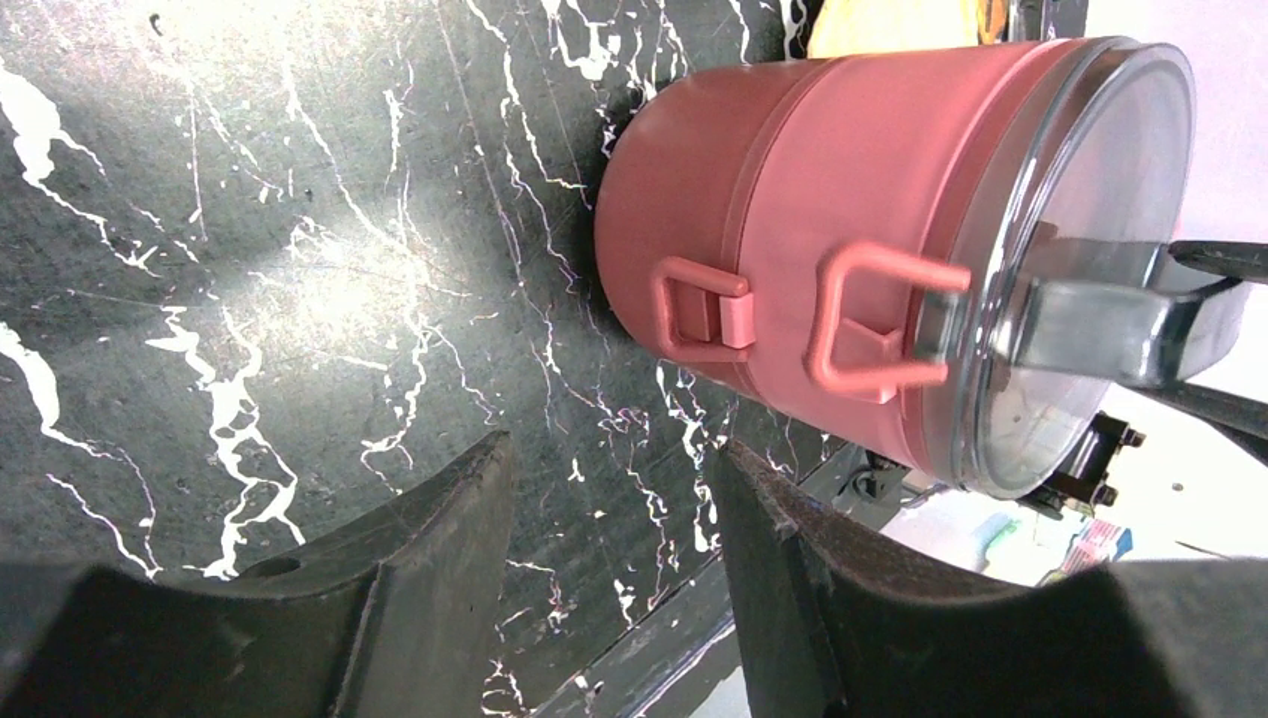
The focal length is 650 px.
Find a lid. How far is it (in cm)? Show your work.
Pixel: (1089, 163)
Edges: (958, 483), (1141, 46)
Size in pixels = sqrt((1141 - 958)**2 + (483 - 46)**2) = 474 px
Physical size ~ 12.5 cm
Depth = focal length * physical size / size in pixels = 650 * 12.5 / 474 = 17.1 cm
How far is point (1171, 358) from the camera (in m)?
0.158
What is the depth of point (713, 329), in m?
0.228
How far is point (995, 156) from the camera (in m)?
0.161
